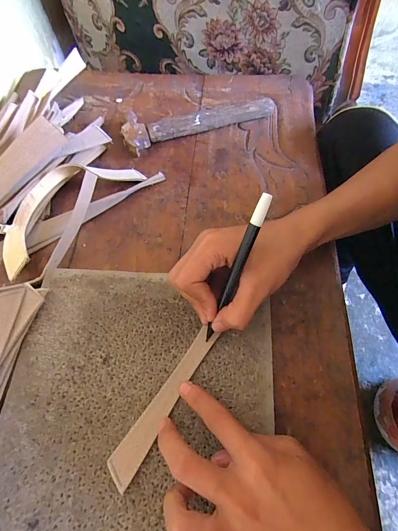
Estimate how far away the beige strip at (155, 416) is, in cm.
25.2
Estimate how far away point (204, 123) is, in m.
0.419
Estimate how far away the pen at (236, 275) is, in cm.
24.7
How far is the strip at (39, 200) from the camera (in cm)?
34.7
